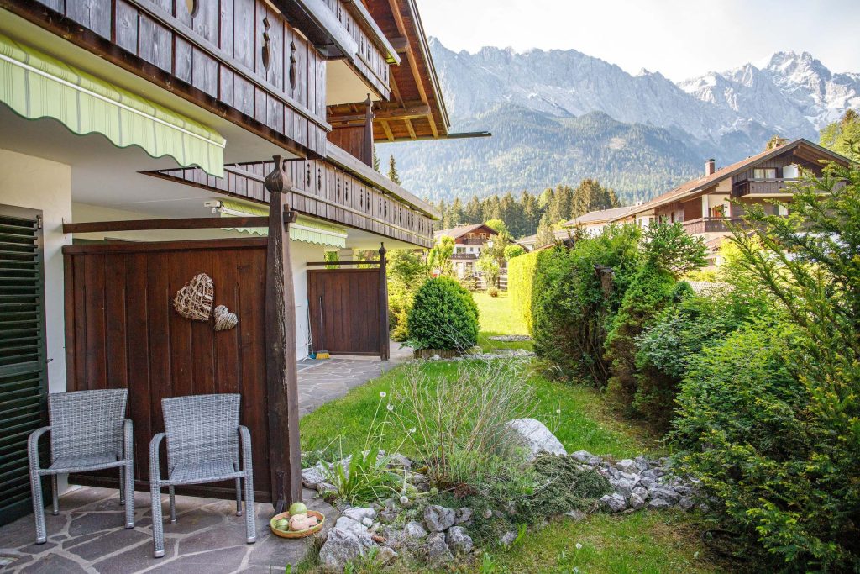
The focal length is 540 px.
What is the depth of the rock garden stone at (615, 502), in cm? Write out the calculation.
Endpoints: (600, 501), (626, 501)
Actual size: about 21.6 cm
Size in the image = 626 - 600 = 26 px
Distance = focal length * actual size / size in the image = 540 * 21.6 / 26 = 448.6 cm
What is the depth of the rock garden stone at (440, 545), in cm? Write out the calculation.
Endpoints: (433, 533), (442, 562)
Actual size: about 20.6 cm
Size in the image = sqrt((442 - 433)^2 + (562 - 533)^2) = 30 px
Distance = focal length * actual size / size in the image = 540 * 20.6 / 30 = 370.8 cm
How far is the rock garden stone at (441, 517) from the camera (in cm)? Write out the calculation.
Endpoints: (423, 518), (455, 518)
Actual size: about 23.7 cm
Size in the image = 455 - 423 = 32 px
Distance = focal length * actual size / size in the image = 540 * 23.7 / 32 = 399.9 cm
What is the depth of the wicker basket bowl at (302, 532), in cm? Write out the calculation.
Endpoints: (269, 525), (324, 522)
Actual size: about 39.3 cm
Size in the image = sqrt((324 - 269)^2 + (525 - 522)^2) = 55 px
Distance = focal length * actual size / size in the image = 540 * 39.3 / 55 = 385.9 cm
